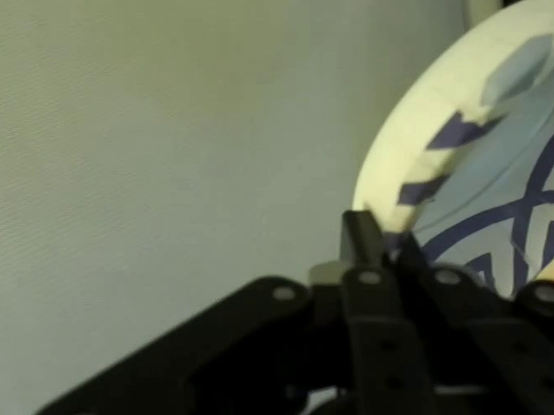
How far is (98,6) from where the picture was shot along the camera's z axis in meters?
0.343

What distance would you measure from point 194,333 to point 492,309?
5.6cm

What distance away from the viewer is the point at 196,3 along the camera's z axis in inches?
14.72

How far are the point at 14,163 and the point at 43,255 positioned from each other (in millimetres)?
60

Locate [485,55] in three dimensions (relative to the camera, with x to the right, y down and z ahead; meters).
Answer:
(0.048, -0.036, 0.142)

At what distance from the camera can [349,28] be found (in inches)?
17.35

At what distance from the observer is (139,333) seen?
428mm

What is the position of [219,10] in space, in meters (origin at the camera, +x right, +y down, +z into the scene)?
(-0.037, -0.126, 0.384)

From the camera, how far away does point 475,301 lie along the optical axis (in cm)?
12.0

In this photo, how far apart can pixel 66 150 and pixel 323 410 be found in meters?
0.301

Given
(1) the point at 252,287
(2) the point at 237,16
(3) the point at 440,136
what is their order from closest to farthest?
1. (1) the point at 252,287
2. (3) the point at 440,136
3. (2) the point at 237,16

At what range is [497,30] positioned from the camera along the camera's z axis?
0.478ft

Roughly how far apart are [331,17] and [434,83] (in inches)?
11.68

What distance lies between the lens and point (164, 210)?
404 millimetres

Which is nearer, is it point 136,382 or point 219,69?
point 136,382

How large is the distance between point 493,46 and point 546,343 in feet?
0.239

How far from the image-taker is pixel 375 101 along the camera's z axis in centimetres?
47.4

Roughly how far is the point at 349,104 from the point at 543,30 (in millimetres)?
328

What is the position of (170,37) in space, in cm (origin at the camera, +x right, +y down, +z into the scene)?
(-6.6, -10.5, 37.1)

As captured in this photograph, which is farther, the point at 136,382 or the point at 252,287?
the point at 252,287

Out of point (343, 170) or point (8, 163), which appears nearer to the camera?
point (8, 163)

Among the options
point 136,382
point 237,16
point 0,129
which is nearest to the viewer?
point 136,382

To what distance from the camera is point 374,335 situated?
100mm
